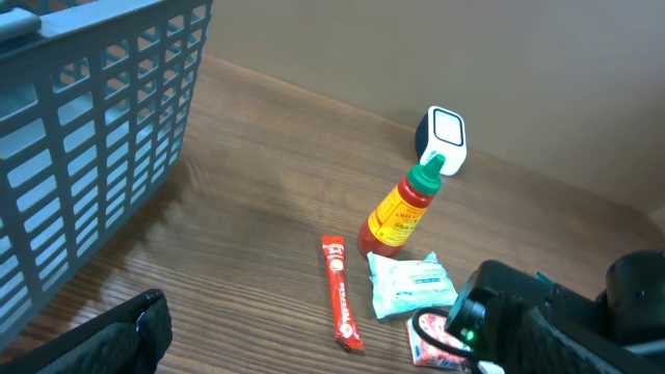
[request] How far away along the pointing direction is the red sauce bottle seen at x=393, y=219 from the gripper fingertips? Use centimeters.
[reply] 29.9 centimeters
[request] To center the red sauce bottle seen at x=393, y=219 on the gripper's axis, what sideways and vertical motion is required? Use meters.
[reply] Right 0.077 meters / down 0.154 meters
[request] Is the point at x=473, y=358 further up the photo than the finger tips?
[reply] No
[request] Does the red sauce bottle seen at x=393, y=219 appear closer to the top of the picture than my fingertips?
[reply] Yes
